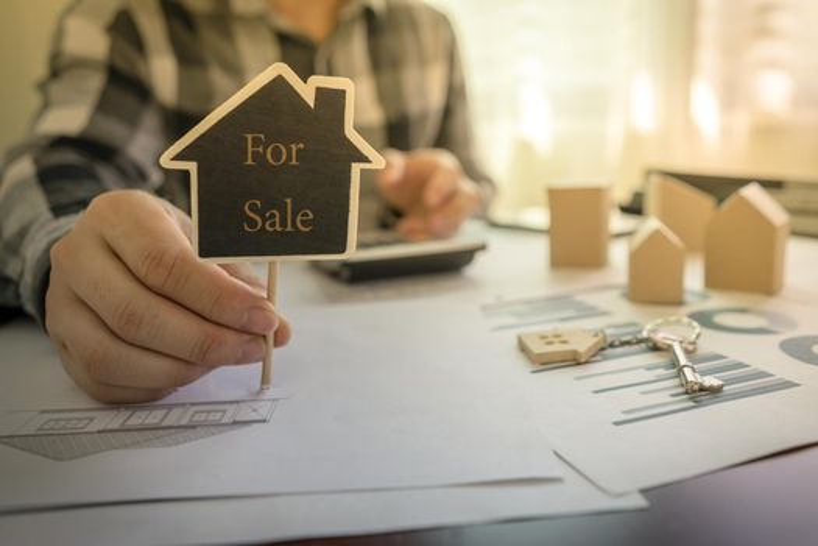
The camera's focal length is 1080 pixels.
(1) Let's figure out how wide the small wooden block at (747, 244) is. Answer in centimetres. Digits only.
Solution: 4.1
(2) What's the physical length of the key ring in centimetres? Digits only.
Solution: 2.5
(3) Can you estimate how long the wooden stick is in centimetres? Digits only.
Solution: 5.1
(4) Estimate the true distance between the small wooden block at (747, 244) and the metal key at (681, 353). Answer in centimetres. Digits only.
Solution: 13.6
